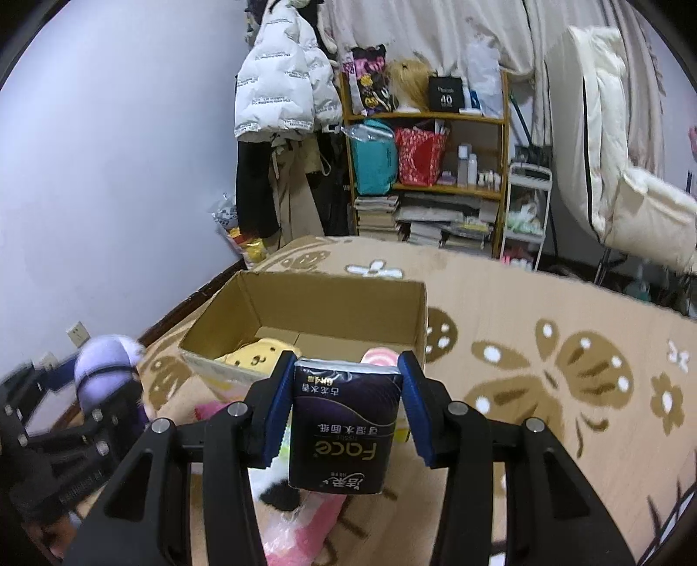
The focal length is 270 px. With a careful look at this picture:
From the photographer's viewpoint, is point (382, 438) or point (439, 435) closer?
point (439, 435)

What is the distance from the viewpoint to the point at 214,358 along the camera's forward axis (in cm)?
29.9

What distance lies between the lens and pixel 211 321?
295 mm

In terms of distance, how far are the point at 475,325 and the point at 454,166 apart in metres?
1.027

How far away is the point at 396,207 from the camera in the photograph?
46.59 inches

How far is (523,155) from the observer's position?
794mm

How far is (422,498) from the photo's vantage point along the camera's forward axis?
0.639 feet

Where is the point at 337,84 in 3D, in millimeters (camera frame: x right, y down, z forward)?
(-42, -867, 897)

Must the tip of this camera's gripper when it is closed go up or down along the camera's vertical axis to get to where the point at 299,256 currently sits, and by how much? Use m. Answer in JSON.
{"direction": "up", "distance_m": 0.115}

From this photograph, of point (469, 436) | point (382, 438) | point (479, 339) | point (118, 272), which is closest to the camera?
point (469, 436)

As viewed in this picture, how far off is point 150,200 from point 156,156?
19.6 centimetres

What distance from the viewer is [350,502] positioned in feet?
0.657

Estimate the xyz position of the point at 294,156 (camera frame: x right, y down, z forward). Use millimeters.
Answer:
(-233, -585, 1068)

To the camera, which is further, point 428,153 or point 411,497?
point 428,153

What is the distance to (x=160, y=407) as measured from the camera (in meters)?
0.299

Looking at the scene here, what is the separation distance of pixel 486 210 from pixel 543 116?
55.4 centimetres

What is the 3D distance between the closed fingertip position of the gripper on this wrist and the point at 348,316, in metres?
0.216

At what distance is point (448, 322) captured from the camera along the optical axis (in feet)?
1.267

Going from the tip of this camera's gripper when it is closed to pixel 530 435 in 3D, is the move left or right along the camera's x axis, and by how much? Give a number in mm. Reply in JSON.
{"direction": "right", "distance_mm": 53}

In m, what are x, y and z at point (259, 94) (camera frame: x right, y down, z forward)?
(-0.307, -0.679, 0.721)

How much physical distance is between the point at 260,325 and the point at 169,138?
1.066 metres

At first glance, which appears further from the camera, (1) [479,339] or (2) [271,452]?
(1) [479,339]

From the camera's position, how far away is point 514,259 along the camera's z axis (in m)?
1.087

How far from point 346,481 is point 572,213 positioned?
104.9 centimetres

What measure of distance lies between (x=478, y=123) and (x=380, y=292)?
46.28 inches

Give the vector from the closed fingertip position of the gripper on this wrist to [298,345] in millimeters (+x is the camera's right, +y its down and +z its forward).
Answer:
(-71, 45, 243)

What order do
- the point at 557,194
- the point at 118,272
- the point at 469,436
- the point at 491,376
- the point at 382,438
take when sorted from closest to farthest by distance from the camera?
1. the point at 469,436
2. the point at 382,438
3. the point at 491,376
4. the point at 118,272
5. the point at 557,194
